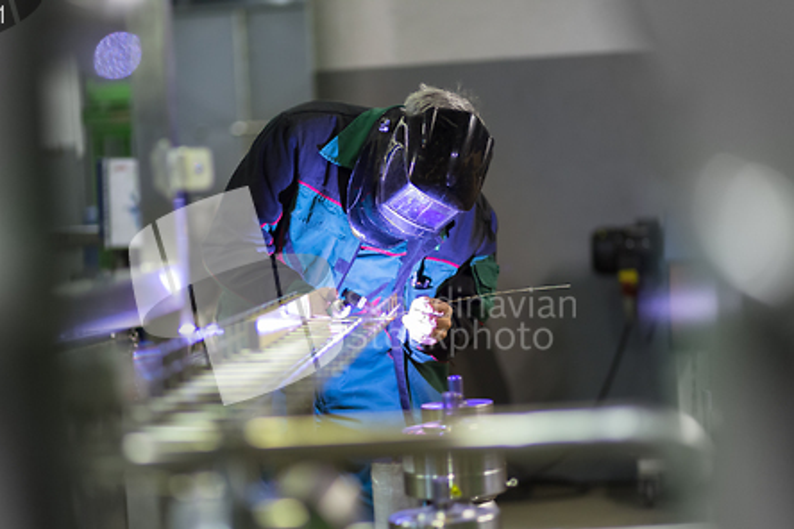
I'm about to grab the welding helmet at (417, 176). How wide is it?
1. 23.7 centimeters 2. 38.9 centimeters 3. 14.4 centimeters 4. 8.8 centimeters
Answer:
1. 23.7 centimeters
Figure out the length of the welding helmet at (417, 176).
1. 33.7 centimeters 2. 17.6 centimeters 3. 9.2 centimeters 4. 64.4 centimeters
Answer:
1. 33.7 centimeters
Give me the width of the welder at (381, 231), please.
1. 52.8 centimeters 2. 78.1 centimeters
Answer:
1. 52.8 centimeters
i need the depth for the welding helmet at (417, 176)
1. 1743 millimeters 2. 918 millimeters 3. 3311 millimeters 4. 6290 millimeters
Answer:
1. 1743 millimeters
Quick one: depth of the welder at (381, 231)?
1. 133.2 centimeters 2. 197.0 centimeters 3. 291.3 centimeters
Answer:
2. 197.0 centimeters
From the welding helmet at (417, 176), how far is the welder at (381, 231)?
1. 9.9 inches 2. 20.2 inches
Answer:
1. 9.9 inches
